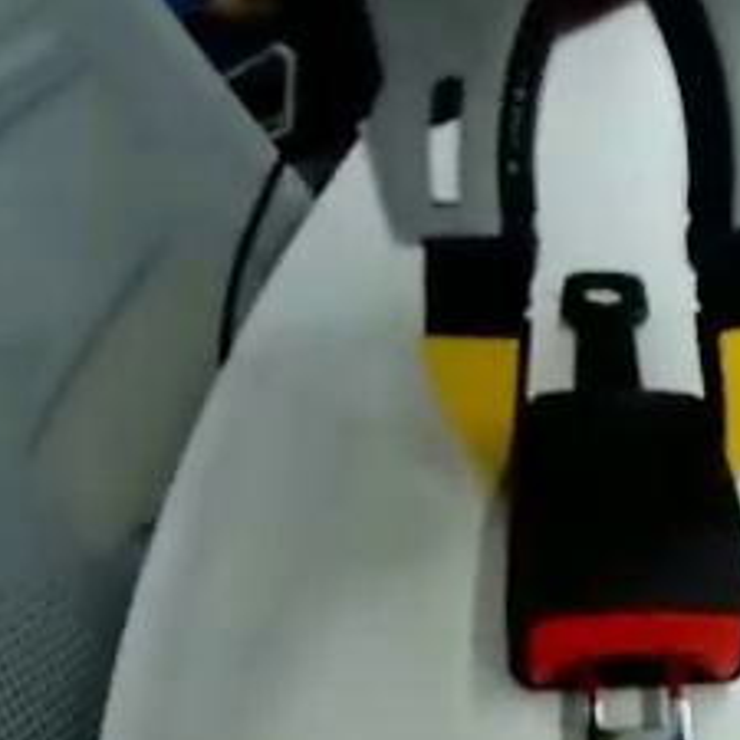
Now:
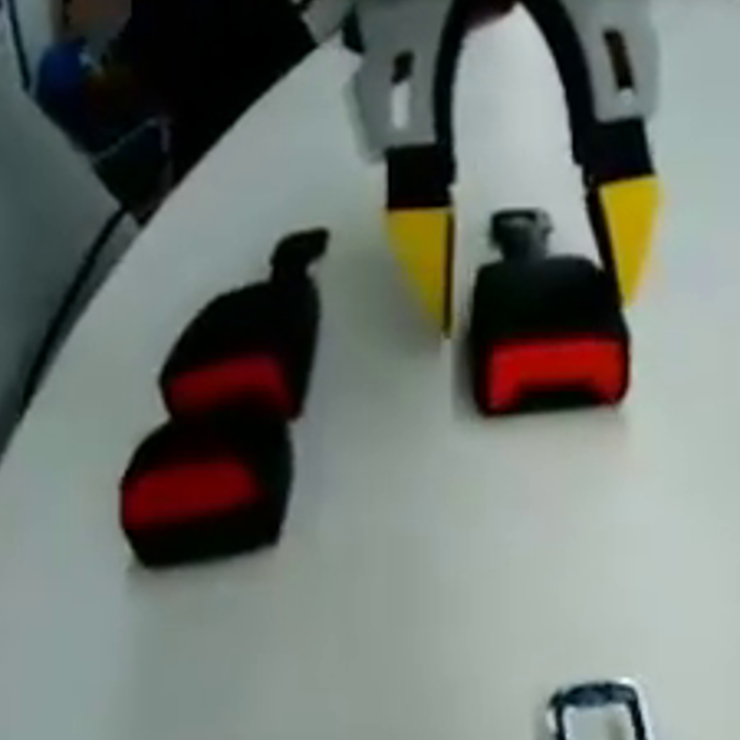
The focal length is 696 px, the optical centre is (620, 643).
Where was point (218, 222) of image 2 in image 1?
hidden
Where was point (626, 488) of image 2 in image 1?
out of view
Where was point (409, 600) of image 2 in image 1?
out of view
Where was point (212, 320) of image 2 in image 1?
[567, 481]
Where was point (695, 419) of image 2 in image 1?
out of view
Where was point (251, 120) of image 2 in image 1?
hidden
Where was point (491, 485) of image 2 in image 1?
out of view
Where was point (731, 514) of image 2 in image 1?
out of view
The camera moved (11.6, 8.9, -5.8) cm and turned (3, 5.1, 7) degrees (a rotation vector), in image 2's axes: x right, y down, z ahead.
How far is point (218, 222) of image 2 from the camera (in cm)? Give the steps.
Match in image 1: hidden, so can't triangulate
Depth by eye ≈ 29.6 cm
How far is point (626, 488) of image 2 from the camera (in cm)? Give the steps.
Match in image 1: out of view, so can't triangulate
Depth by eye ≈ 20.3 cm
